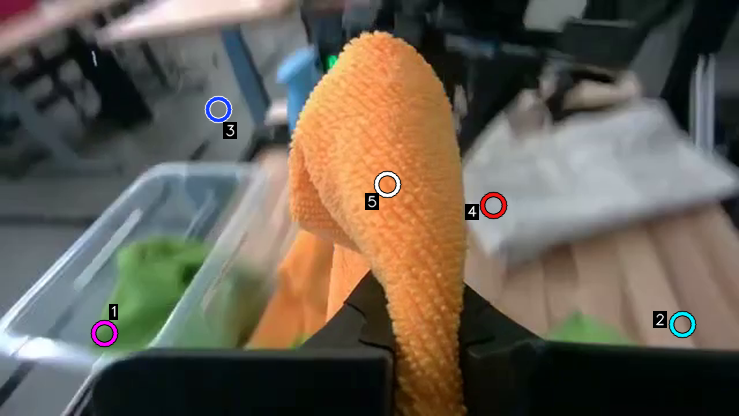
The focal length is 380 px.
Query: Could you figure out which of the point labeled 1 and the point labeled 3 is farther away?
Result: The point labeled 3
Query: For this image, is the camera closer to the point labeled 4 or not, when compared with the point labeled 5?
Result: No
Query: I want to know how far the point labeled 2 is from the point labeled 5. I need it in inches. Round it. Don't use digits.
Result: Eighteen inches
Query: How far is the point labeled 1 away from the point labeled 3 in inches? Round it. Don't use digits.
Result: One hundred eighteen inches
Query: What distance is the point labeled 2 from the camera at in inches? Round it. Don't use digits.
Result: Fifteen inches
